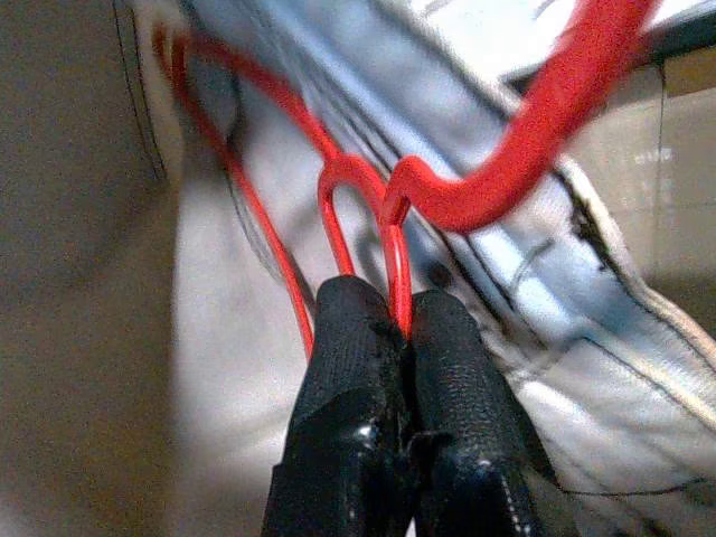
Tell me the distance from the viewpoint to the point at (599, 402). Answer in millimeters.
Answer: 80 mm from the camera.
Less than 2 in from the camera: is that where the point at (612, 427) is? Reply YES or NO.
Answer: NO
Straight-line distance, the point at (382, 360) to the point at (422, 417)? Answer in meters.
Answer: 0.010 m
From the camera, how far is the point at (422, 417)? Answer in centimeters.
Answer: Maybe 6.5 cm.
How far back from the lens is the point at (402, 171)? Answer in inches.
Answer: I'd estimate 3.0 in.
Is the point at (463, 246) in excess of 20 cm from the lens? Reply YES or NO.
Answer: NO
